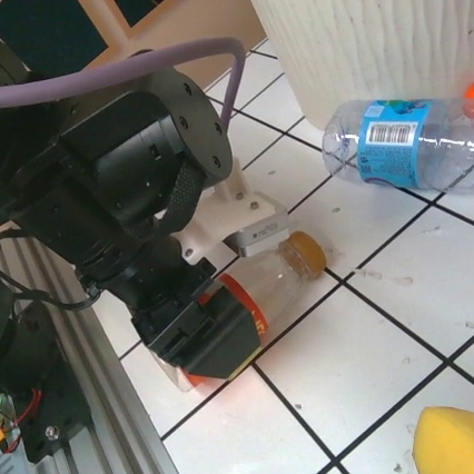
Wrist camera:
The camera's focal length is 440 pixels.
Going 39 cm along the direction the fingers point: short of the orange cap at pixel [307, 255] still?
No.
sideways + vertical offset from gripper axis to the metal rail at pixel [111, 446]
The alignment correction needed for the metal rail at pixel [111, 446] in the tool frame is 6.9 cm to the left and 22.8 cm down.
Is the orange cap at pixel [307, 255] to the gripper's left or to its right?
Going by the photo, right.
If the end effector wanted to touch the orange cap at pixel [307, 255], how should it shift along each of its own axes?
The gripper should go 9.2 cm to the right, 7.3 cm down and 25.4 cm forward.
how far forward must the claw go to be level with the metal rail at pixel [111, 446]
Around 20.0 cm forward.
